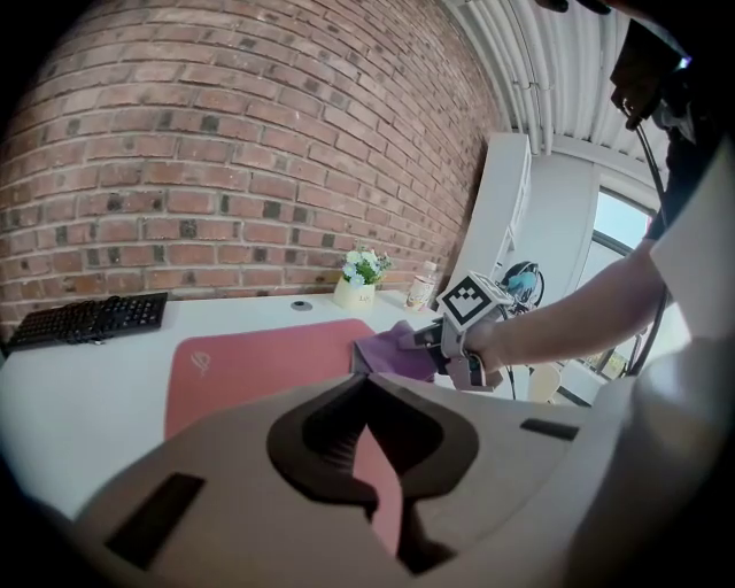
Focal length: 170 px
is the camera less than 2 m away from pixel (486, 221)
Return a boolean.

True

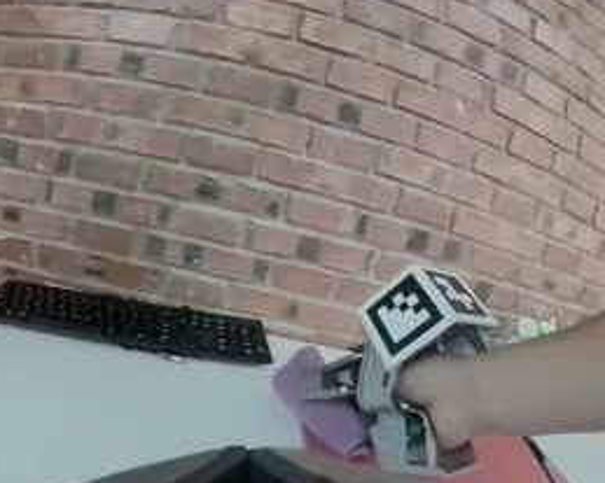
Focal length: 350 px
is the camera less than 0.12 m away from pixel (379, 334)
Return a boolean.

False

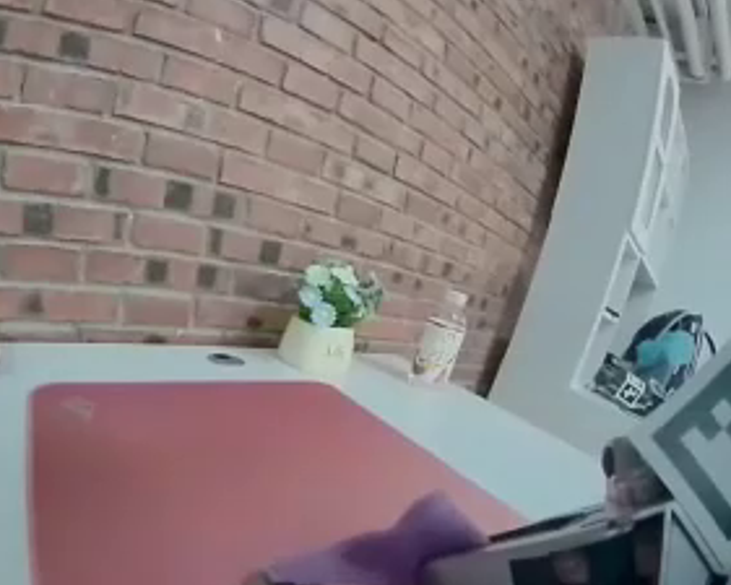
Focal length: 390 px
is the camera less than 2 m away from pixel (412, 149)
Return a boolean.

True

